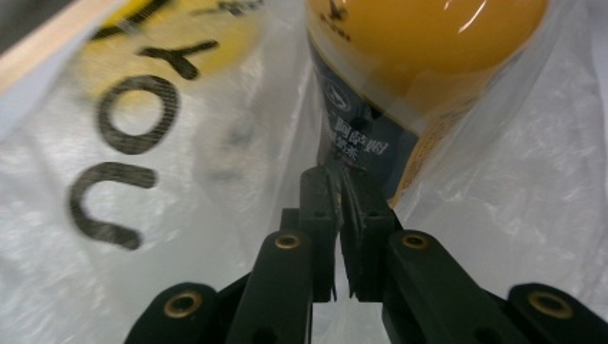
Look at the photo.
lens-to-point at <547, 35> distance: 22.0 centimetres.
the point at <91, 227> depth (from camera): 18.4 centimetres.
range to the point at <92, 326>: 16.1 centimetres.
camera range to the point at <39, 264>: 17.4 centimetres.
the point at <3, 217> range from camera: 18.4 centimetres.
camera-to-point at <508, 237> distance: 16.5 centimetres.
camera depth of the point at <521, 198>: 17.2 centimetres.
